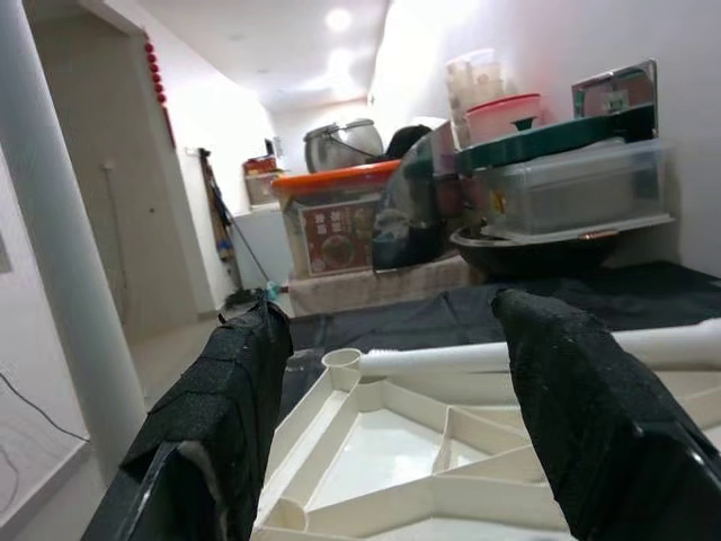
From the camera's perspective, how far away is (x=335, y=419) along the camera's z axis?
0.45 m

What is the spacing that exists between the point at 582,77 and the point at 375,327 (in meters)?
0.69

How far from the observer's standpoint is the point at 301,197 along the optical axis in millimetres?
1134

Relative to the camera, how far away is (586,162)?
0.77 metres

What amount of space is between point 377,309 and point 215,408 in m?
0.79

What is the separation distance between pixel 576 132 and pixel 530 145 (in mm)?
80

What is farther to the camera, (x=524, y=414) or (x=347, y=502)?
(x=347, y=502)

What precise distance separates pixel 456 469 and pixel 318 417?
0.17m

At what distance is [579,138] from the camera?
0.80m

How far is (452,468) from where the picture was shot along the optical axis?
36.8 cm

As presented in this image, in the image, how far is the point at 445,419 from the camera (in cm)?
42.1

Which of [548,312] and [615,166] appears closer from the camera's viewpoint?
[548,312]

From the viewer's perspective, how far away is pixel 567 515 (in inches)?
2.94

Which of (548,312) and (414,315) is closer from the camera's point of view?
(548,312)

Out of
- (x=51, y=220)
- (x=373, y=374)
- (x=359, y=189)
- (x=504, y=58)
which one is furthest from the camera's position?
(x=504, y=58)

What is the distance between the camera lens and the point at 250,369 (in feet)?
0.26

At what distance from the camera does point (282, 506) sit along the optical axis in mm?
338

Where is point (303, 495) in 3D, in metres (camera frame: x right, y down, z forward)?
(-0.047, 0.174, 0.355)

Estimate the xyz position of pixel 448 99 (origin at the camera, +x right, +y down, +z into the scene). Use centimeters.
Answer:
(25.8, -52.2, 140.8)

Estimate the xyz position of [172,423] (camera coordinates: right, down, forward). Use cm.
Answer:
(-2.6, 2.1, 6.3)

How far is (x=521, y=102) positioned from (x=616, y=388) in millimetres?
1202

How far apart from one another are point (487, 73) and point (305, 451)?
124.2 cm

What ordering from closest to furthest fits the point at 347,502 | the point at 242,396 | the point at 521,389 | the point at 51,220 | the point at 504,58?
1. the point at 242,396
2. the point at 521,389
3. the point at 51,220
4. the point at 347,502
5. the point at 504,58
